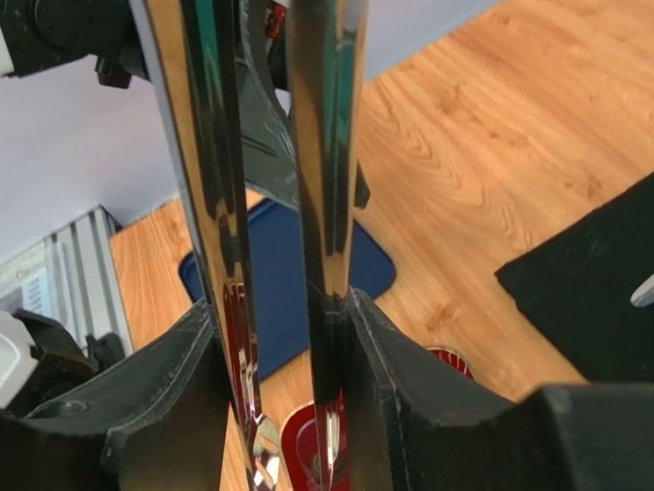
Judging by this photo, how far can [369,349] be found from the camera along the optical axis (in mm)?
99

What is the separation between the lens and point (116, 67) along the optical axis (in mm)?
359

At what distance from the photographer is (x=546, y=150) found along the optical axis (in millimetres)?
563

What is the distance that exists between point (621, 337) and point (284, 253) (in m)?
0.314

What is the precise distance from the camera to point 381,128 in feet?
2.148

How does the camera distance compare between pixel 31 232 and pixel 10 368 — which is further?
pixel 31 232

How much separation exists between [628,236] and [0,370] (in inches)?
19.91

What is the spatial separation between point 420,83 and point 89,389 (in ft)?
2.116

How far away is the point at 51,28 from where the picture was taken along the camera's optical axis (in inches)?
12.20

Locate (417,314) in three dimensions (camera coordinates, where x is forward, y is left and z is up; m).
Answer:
(0.513, -0.080, -0.061)

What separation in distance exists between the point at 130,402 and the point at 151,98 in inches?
25.73

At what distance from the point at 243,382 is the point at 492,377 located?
0.384 m

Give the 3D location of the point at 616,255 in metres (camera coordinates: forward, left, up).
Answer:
(0.475, -0.233, -0.008)

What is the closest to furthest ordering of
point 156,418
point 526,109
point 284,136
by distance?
1. point 156,418
2. point 284,136
3. point 526,109

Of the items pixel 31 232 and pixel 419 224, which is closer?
pixel 419 224

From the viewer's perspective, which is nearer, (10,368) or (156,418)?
(156,418)

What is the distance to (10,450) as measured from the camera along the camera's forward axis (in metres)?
0.033

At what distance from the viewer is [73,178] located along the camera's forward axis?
2.297ft

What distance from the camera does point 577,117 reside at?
573mm

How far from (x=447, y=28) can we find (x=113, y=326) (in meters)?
0.556

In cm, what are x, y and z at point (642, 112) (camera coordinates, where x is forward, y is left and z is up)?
(55.3, -29.6, 12.6)

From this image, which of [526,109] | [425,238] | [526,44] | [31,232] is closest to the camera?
[425,238]

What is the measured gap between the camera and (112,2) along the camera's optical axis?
0.327 m
